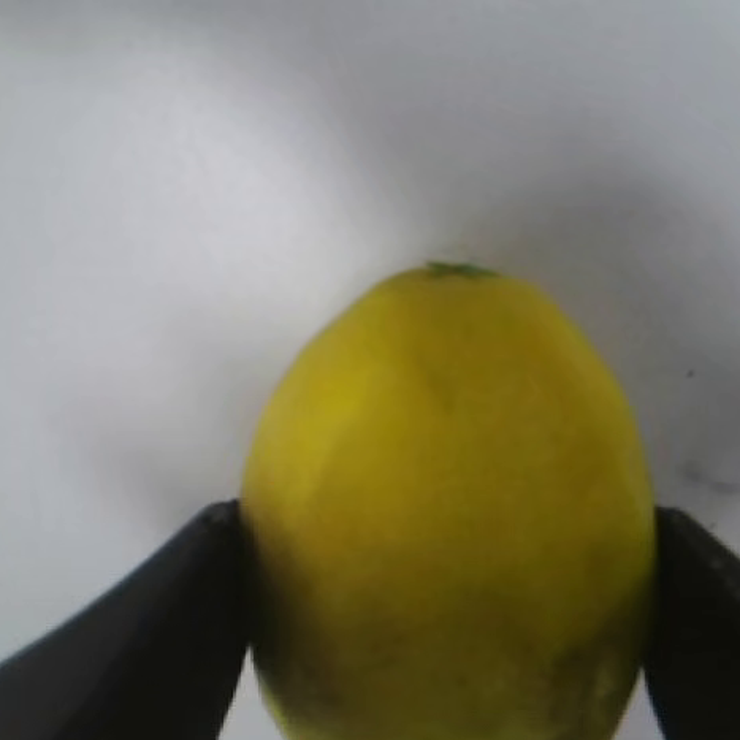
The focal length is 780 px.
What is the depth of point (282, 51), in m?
0.12
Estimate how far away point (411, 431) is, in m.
0.09
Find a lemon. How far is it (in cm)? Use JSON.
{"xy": [449, 518], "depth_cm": 9.1}
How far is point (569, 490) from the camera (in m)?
0.09
